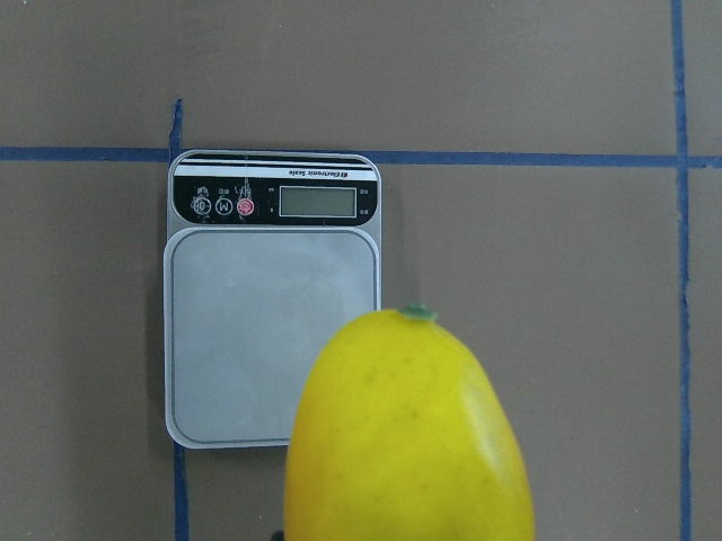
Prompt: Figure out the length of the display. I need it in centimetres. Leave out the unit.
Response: 5.3

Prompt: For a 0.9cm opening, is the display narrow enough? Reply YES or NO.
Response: NO

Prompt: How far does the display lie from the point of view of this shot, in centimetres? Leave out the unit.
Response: 36.5

